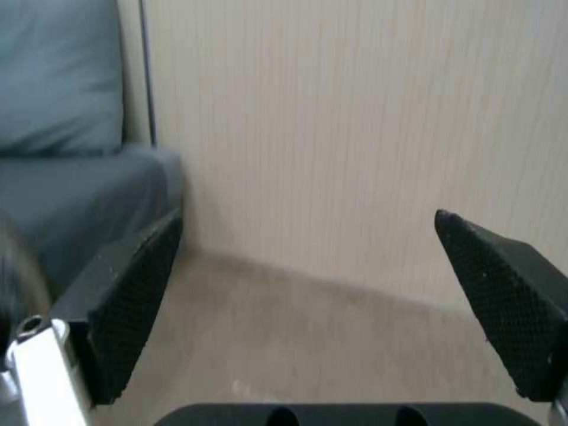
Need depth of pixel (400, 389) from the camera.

From where the picture was taken, pixel (400, 389) is about 63.0cm away.

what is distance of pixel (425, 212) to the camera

The z-distance from the camera to pixel (425, 212) is 79.4cm.

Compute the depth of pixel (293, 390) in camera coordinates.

Pixel (293, 390) appears at a camera distance of 62.1cm.

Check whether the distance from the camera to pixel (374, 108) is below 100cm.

Yes.

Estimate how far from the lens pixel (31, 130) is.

The depth of pixel (31, 130) is 76.7cm.

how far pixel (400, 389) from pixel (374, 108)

Measured in 3D, the distance from pixel (400, 389) to pixel (374, 108) is 51.0cm.

